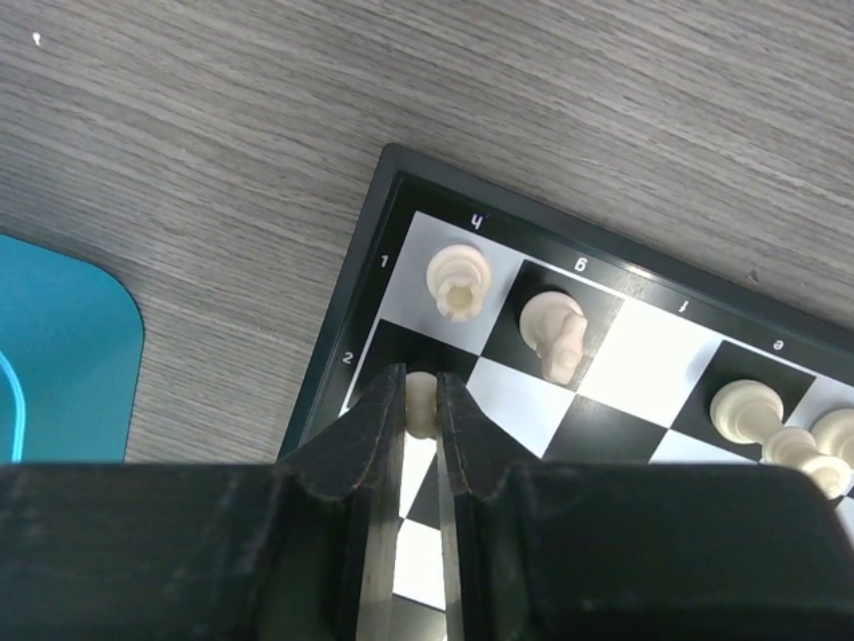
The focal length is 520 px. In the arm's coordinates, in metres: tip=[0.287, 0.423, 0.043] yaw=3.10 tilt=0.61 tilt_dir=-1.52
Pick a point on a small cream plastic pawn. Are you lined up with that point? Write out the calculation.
Small cream plastic pawn: pixel (419, 381)
Where the gripper would land if it went straight down: (419, 382)
Offset right in the picture: about 0.000 m
Offset up in the picture: about 0.001 m
Picture right, in the arm's axes = (cos(yaw), sin(yaw)) = (cos(3.10), sin(3.10)) = (-0.999, 0.042)
Picture up, in the arm's axes = (-sin(yaw), cos(yaw)) = (-0.042, -0.999)
Move = offset right * picture right + offset up * picture up = 0.000 * (-0.999, 0.042) + 0.001 * (-0.042, -0.999) = (0.000, -0.001) m
Goal = tip + move = (0.287, 0.423) + (0.000, -0.001) = (0.287, 0.422) m
Distance to move = sqrt(0.000^2 + (-0.001)^2) = 0.001 m
Lined up (within 0.02 m)? 0.001 < 0.02, so yes
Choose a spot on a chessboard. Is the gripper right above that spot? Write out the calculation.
Chessboard: pixel (674, 333)
Where the gripper would land if it went straight down: (419, 382)
Offset right in the picture: about 0.073 m
Offset up in the picture: about 0.014 m
Picture right, in the arm's axes = (cos(yaw), sin(yaw)) = (cos(3.10), sin(3.10)) = (-0.999, 0.042)
Picture up, in the arm's axes = (-sin(yaw), cos(yaw)) = (-0.042, -0.999)
Move = offset right * picture right + offset up * picture up = 0.073 * (-0.999, 0.042) + 0.014 * (-0.042, -0.999) = (-0.074, -0.011) m
Goal = tip + move = (0.287, 0.423) + (-0.074, -0.011) = (0.213, 0.412) m
Distance to move = sqrt((-0.074)^2 + (-0.011)^2) = 0.075 m
Lined up (within 0.02 m)? 0.075 >= 0.02, so no
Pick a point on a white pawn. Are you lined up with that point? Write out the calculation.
White pawn: pixel (553, 323)
Where the gripper would land if it went straight down: (419, 382)
Offset right in the picture: about 0.035 m
Offset up in the picture: about 0.021 m
Picture right, in the arm's axes = (cos(yaw), sin(yaw)) = (cos(3.10), sin(3.10)) = (-0.999, 0.042)
Picture up, in the arm's axes = (-sin(yaw), cos(yaw)) = (-0.042, -0.999)
Move = offset right * picture right + offset up * picture up = 0.035 * (-0.999, 0.042) + 0.021 * (-0.042, -0.999) = (-0.036, -0.020) m
Goal = tip + move = (0.287, 0.423) + (-0.036, -0.020) = (0.251, 0.403) m
Distance to move = sqrt((-0.036)^2 + (-0.020)^2) = 0.041 m
Lined up (within 0.02 m)? 0.041 >= 0.02, so no
